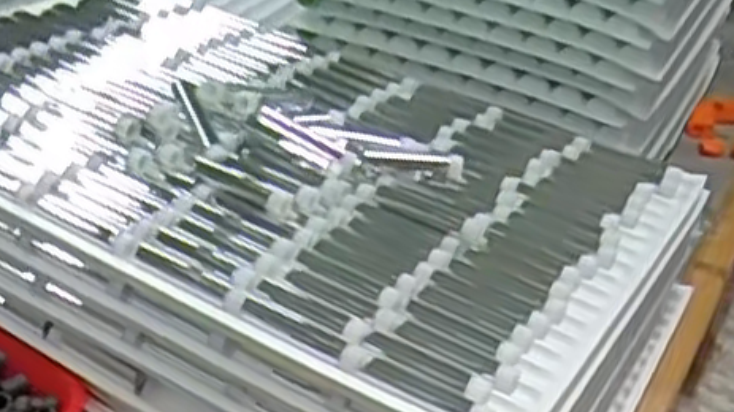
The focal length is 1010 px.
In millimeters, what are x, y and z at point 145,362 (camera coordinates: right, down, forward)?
(-116, 82, 525)

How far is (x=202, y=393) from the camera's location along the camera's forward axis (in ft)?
1.680

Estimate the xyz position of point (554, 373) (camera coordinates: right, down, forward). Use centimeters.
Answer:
(9.0, 8.1, 48.4)

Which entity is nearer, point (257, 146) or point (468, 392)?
point (468, 392)

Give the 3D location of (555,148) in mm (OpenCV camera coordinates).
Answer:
(127, -39, 681)

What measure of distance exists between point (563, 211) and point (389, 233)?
11.5 cm

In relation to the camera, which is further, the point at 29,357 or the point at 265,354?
the point at 29,357

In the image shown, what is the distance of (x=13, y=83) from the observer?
24.93 inches

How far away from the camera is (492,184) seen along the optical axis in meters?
0.616

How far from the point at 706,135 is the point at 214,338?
27.37 inches

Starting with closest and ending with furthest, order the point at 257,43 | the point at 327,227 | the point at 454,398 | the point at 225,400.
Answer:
1. the point at 454,398
2. the point at 225,400
3. the point at 327,227
4. the point at 257,43

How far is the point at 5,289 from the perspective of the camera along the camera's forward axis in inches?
22.16

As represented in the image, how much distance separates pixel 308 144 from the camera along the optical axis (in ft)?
1.976

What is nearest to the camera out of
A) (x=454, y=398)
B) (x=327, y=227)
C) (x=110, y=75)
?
(x=454, y=398)

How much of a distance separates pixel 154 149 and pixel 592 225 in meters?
0.257

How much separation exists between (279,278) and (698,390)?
0.621m

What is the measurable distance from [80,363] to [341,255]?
0.520 feet

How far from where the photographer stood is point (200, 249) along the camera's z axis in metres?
0.512

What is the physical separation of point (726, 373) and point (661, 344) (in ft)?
1.240

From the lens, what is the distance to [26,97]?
2.033ft

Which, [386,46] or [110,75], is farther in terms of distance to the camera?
[386,46]

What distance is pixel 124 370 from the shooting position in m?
0.536

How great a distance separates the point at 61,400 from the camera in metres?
0.556
